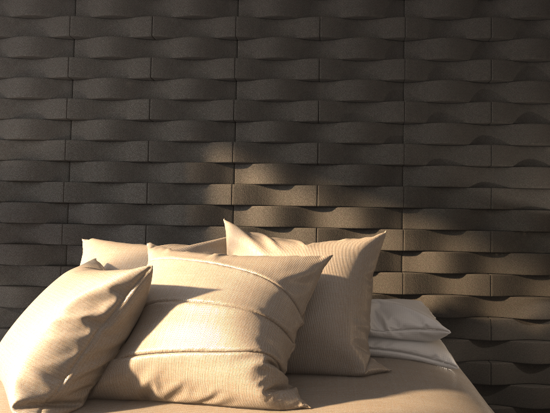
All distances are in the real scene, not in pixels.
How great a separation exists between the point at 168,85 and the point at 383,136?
3.46 feet

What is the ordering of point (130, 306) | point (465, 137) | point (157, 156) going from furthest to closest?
1. point (157, 156)
2. point (465, 137)
3. point (130, 306)

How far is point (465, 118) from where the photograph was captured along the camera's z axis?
7.86 feet

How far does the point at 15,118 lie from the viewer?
2650 millimetres

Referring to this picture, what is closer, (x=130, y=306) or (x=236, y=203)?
(x=130, y=306)

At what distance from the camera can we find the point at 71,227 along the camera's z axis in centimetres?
260

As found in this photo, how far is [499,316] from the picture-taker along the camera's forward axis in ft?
7.73

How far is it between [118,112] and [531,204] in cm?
200

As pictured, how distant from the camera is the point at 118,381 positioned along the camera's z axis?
1472mm

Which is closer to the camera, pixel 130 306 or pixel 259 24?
pixel 130 306

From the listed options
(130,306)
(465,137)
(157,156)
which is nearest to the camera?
(130,306)

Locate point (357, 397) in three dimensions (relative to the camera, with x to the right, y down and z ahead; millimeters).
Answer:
(232, 541, 1487)

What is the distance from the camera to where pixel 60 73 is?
2633 mm

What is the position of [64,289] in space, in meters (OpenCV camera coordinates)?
(-0.58, 0.23, 1.53)

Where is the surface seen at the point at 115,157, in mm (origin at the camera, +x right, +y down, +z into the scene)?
(-756, -235, 2615)

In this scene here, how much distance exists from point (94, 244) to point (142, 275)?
26.9 inches

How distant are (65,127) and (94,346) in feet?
4.99

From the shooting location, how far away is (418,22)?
2.43 metres

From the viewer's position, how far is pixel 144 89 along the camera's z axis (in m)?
2.61

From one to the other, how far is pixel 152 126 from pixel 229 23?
61 centimetres

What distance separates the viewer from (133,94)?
2.60m

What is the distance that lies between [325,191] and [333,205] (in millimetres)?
74

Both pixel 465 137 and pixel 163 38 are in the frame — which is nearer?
pixel 465 137
